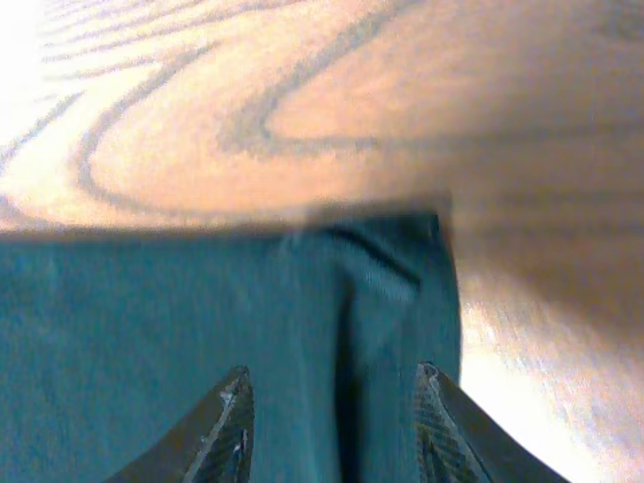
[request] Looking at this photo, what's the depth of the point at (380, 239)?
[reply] 0.152 m
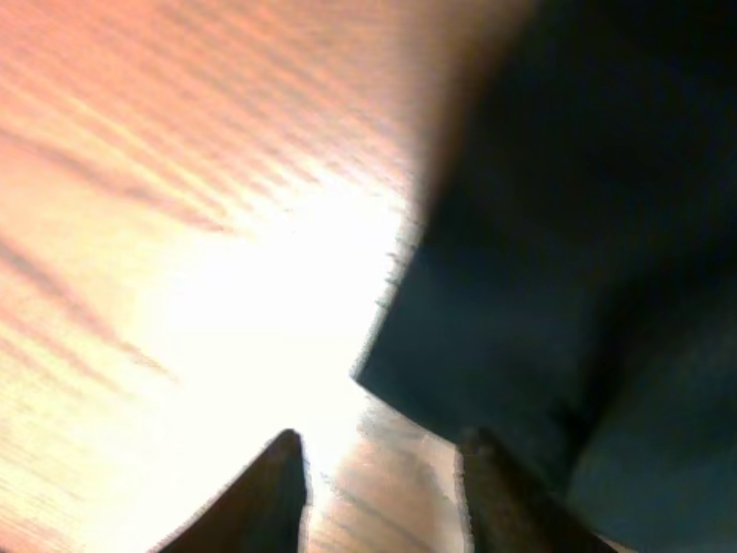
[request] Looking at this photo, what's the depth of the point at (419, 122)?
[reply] 0.151 m
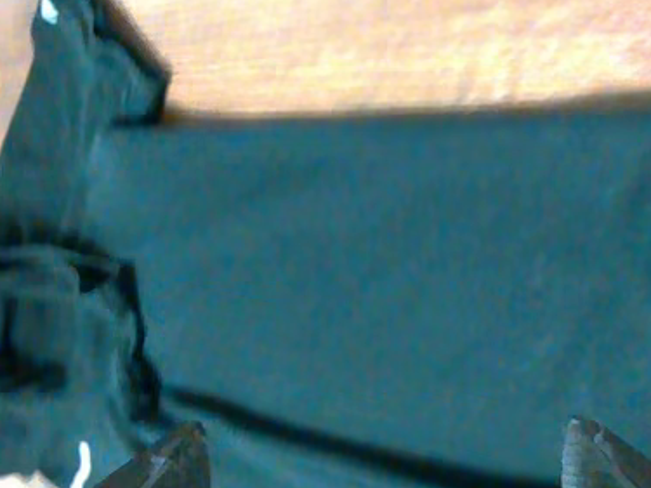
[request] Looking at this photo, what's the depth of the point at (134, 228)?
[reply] 0.388 m
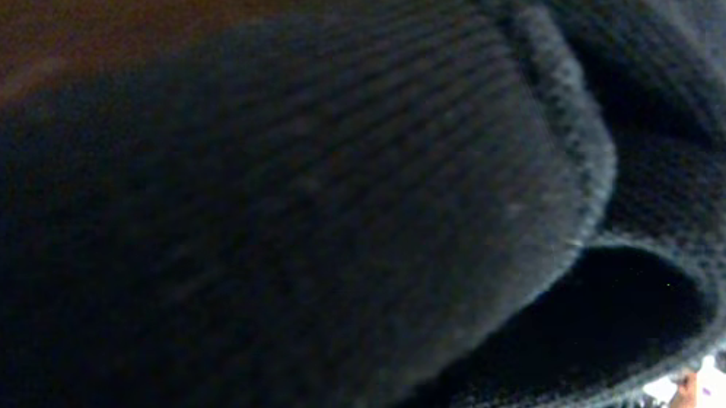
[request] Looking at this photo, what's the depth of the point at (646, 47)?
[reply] 0.067 m
